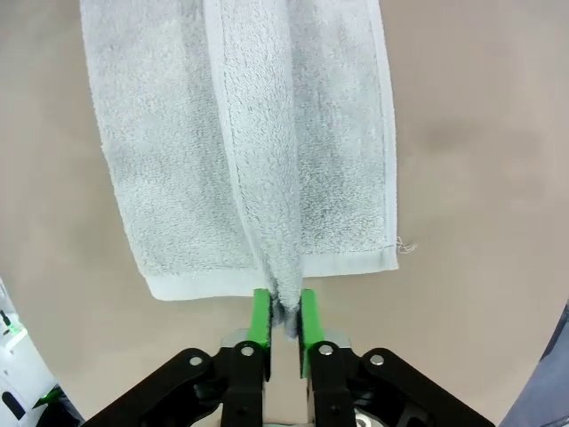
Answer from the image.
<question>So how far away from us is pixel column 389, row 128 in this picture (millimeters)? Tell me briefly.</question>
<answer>Pixel column 389, row 128 is at a depth of 168mm.</answer>
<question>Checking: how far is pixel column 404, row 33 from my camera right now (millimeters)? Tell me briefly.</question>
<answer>Pixel column 404, row 33 is at a depth of 147mm.</answer>
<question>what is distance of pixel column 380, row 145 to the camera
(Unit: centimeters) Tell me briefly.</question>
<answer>The camera sees pixel column 380, row 145 at a depth of 17.3cm.</answer>
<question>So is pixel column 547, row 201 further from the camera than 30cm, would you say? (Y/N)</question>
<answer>N.</answer>
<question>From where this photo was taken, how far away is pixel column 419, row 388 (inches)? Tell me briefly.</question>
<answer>Along the camera's viewing axis, pixel column 419, row 388 is 3.3in out.</answer>
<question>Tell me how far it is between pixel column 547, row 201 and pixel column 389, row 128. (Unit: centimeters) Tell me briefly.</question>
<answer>A string stretched from pixel column 547, row 201 to pixel column 389, row 128 would measure 13.0cm.</answer>
